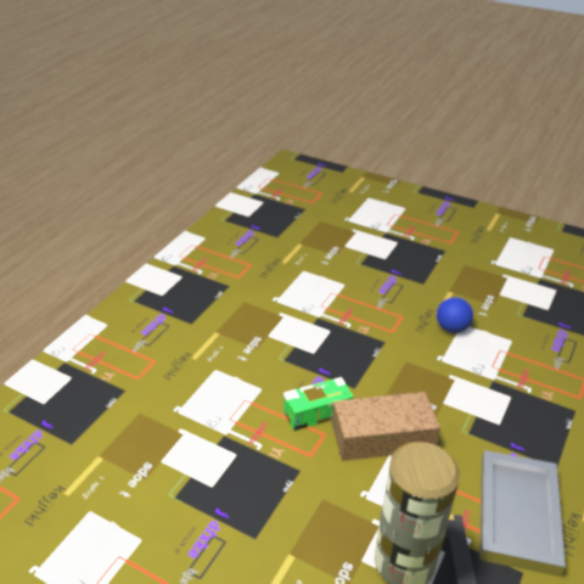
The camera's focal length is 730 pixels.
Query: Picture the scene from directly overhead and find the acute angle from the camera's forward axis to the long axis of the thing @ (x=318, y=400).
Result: about 67°
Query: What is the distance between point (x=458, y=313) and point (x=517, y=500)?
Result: about 0.239 meters
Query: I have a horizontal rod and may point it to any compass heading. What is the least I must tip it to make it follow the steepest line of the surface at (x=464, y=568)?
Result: about 0°
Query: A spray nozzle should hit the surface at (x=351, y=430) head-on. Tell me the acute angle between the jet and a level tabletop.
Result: about 89°
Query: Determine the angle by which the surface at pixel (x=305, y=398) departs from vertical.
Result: about 90°
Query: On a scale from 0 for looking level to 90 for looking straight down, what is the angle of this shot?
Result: about 38°
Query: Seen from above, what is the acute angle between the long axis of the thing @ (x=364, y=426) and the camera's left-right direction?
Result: about 10°
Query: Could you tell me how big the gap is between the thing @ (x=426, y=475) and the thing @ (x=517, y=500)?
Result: about 0.040 meters
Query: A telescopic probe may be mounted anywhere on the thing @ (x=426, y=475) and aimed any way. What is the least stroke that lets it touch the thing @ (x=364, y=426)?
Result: about 0.090 meters
